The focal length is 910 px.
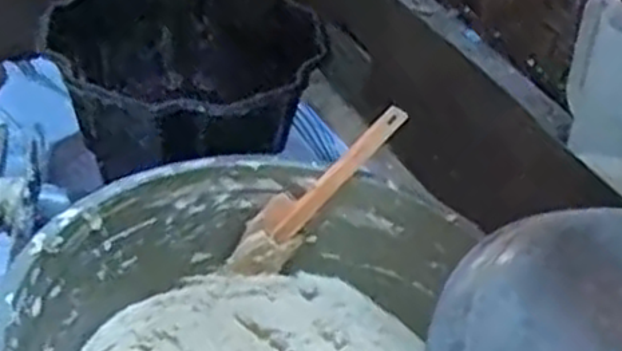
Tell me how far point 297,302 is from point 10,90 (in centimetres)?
55.5

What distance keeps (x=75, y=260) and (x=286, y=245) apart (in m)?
0.202

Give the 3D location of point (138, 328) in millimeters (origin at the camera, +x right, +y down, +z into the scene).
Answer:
(-152, 135, 798)

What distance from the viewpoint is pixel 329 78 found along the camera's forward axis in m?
1.235

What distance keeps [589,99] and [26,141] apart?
648mm

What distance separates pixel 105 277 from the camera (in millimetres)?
788

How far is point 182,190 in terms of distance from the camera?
81.4cm

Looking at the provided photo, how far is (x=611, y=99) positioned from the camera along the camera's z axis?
0.906 m

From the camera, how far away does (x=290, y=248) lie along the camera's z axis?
861 mm

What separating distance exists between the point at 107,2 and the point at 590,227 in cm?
58.4

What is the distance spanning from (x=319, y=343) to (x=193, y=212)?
16.5cm

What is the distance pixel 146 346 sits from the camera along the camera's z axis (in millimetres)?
784

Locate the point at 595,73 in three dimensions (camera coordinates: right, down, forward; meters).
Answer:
(0.282, -0.101, 0.908)

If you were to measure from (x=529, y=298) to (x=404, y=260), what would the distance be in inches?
9.05

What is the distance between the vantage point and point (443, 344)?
609mm

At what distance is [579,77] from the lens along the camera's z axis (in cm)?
93.6

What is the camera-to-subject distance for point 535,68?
3.703 feet

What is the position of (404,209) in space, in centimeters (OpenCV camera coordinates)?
(8.4, 3.1, 81.9)
